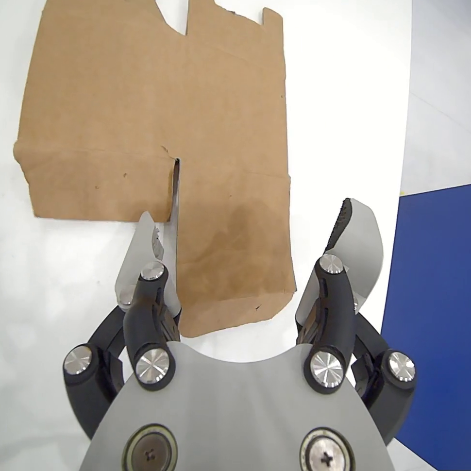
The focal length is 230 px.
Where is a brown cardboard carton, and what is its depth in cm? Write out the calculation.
Location: (121, 96)
Endpoints: (14, 153), (286, 140)
Apparent size = sqrt((286 - 14)^2 + (153 - 140)^2) = 272 px
Actual size: about 17.3 cm
Distance = focal length * actual size / apparent size = 230 * 17.3 / 272 = 14.6 cm
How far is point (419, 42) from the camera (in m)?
1.512
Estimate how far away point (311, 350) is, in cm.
6.3
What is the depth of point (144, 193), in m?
0.147
